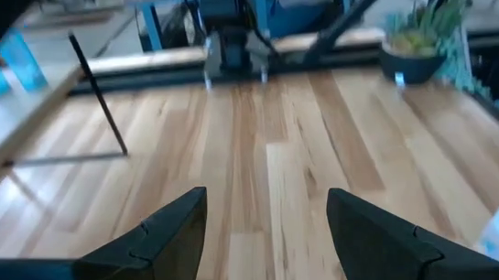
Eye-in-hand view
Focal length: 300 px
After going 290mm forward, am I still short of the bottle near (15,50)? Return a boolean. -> False
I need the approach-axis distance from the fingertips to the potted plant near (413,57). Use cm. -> About 36.5cm, forward only.
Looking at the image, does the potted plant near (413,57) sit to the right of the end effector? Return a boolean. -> True
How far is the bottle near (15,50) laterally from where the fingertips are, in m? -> I'd say 0.234m to the left.
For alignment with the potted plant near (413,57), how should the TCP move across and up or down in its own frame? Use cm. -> Move the gripper 23.9cm to the right and 3.7cm up.
